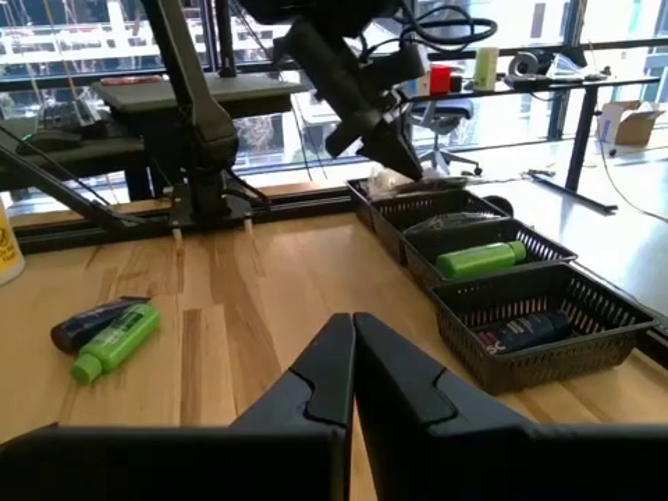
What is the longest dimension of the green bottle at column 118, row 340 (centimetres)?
9.6 centimetres or so.
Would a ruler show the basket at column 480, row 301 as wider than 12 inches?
no
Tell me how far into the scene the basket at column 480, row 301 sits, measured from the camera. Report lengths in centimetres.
Around 44.0 centimetres.
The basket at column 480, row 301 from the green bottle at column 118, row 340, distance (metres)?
Around 0.346 metres.
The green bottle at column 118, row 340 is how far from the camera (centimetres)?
Somewhere near 41.7 centimetres.
